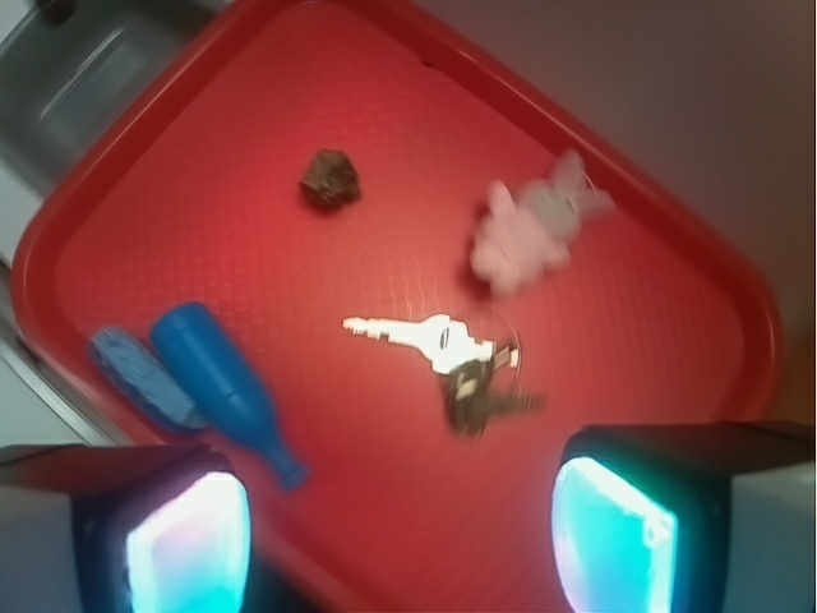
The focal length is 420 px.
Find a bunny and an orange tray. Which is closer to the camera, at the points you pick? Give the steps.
Bunny: pixel (520, 242), depth: about 23.1 cm
Orange tray: pixel (656, 328), depth: about 25.9 cm
Depths: 23.1 < 25.9
Closer: bunny
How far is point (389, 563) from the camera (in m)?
0.23
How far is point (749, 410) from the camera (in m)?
0.24
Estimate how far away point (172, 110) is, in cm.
25.9
